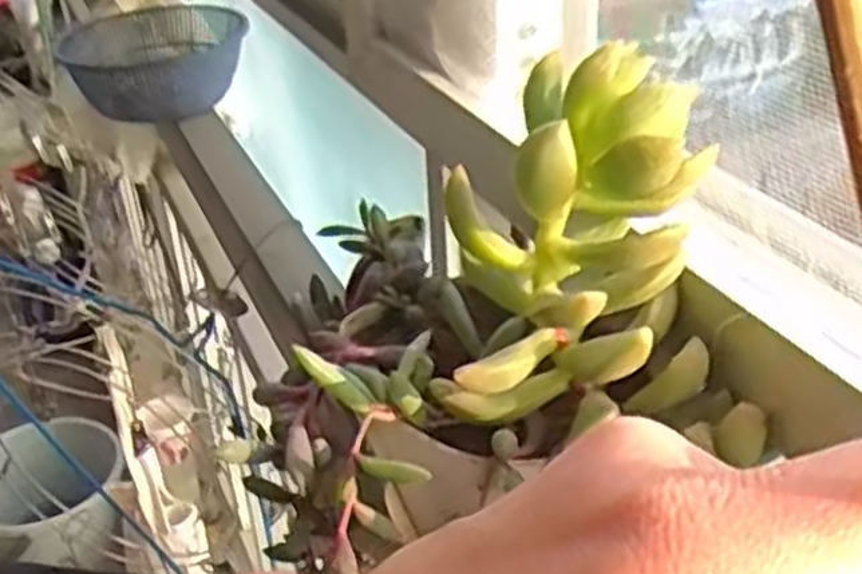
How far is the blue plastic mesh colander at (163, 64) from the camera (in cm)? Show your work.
Edges: (54, 52), (247, 33)
Physical size: about 16.7 cm
Size in the image = sqrt((247 - 54)^2 + (52 - 33)^2) = 194 px
Focal length: about 1010 px
Depth = focal length * physical size / size in the image = 1010 * 16.7 / 194 = 86.9 cm
